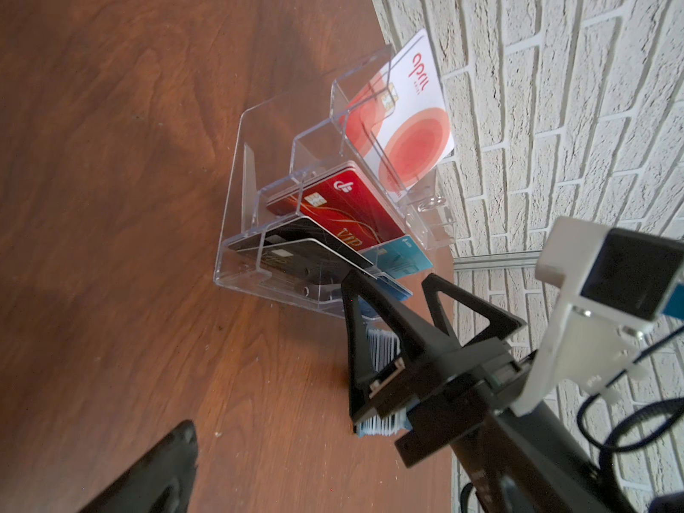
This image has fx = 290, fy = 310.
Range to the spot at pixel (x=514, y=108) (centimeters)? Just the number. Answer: 53
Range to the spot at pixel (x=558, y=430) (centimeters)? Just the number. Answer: 15
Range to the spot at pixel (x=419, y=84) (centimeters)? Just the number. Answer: 16
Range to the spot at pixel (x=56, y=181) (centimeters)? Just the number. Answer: 10
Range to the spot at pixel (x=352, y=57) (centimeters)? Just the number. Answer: 34
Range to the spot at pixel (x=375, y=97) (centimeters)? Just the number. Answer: 15
